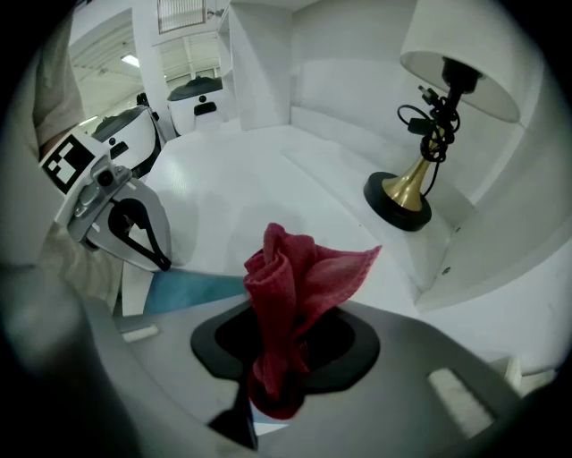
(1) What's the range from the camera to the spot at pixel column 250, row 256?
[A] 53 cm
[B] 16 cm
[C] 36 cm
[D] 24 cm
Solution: B
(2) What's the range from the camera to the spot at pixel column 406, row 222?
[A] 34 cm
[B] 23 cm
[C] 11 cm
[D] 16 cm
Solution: D
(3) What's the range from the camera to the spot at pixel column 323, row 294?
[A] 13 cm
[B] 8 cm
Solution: B
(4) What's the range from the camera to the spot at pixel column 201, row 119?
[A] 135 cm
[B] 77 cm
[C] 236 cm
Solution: B
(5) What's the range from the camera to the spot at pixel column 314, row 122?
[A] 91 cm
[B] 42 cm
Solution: B
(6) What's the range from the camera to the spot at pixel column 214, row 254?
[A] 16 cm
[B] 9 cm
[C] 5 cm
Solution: A
